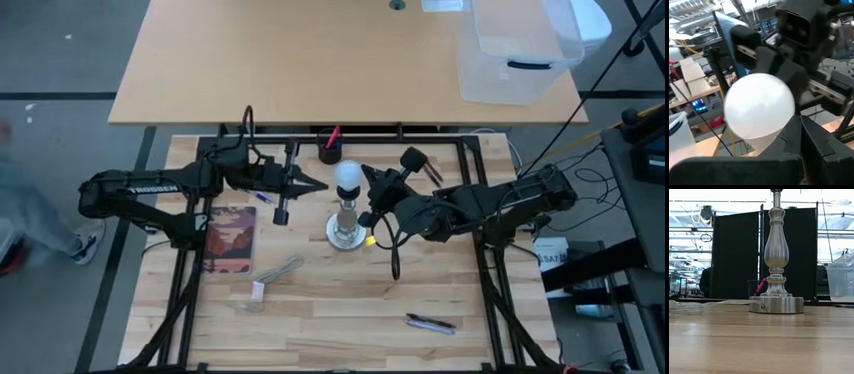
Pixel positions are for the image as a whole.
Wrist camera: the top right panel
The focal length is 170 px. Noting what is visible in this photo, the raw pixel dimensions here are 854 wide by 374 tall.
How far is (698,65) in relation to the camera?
2295 mm

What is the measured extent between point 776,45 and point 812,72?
58 mm

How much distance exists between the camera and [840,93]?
182 mm

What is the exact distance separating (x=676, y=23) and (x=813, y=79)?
16.651ft

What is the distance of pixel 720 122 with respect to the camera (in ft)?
8.692

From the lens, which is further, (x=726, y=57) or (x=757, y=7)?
(x=757, y=7)

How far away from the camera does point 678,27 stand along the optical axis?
176.88 inches

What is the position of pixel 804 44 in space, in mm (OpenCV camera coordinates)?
(53, -58, 197)

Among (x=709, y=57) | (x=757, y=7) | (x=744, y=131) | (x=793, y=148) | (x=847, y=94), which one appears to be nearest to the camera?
(x=793, y=148)

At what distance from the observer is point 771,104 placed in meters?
0.124

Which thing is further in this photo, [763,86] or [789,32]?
[789,32]

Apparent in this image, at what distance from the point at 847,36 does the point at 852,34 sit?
0.108 m

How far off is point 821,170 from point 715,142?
1.071 metres

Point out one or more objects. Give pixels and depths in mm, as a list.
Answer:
- globe [759, 105]: 126 mm

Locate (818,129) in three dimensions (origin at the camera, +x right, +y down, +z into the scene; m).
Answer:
(0.028, 0.018, 0.078)

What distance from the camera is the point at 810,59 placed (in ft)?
0.657

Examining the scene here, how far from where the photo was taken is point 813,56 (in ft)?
0.661

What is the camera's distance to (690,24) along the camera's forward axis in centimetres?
455.1
